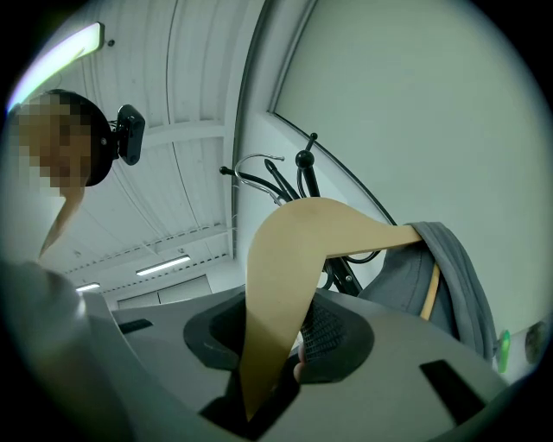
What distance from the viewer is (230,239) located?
2796 millimetres

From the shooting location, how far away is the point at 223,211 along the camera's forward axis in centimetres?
226.0

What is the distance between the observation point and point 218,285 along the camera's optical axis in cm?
348.9

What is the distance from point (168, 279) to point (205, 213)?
3209mm

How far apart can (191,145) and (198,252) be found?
2699mm

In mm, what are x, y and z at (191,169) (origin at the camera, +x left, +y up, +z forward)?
(1011, 599, 1319)

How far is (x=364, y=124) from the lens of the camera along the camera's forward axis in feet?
1.42

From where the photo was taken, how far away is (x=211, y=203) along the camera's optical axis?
6.319ft

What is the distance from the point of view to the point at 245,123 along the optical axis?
1.02 meters

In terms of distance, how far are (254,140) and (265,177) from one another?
13.47 inches

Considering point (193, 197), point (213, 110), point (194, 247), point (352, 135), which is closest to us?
point (352, 135)

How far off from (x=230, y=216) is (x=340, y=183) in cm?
193.6

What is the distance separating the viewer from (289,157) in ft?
2.29

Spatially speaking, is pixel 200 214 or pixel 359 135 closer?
pixel 359 135

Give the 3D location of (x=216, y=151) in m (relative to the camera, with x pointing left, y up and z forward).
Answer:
(0.690, 0.784, 1.303)

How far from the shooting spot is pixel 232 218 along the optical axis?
232.1 cm

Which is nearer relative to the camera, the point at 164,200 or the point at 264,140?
the point at 264,140
